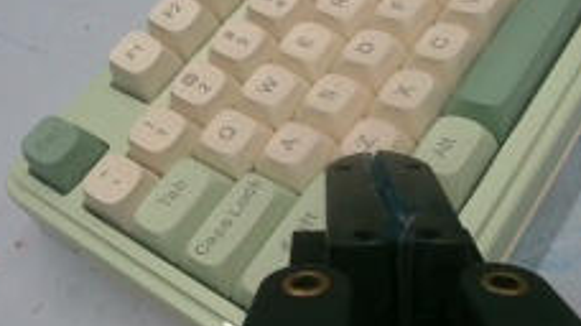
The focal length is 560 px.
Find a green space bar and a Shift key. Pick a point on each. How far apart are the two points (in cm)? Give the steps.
Green space bar: at (508, 75), depth ≈ 14.5 cm
Shift key: at (256, 205), depth ≈ 14.1 cm
Gap across the image ≈ 7.4 cm
Depth gap = 14.5 - 14.1 = 0.4 cm
Total distance = sqrt(gap across the image^2 + depth gap^2) = sqrt(7.4^2 + 0.4^2) = 7.4 cm
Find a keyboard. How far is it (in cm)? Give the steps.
Position in the image: (429, 44)
Opposite edges: (24, 138), (574, 138)
Size in pixels = 574 - 24 = 550 px
Actual size ≈ 15.7 cm
Distance = focal length * actual size / size in pixels = 560 * 15.7 / 550 = 16.0 cm
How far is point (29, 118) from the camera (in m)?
0.232
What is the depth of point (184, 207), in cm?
14.5
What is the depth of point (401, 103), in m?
0.146
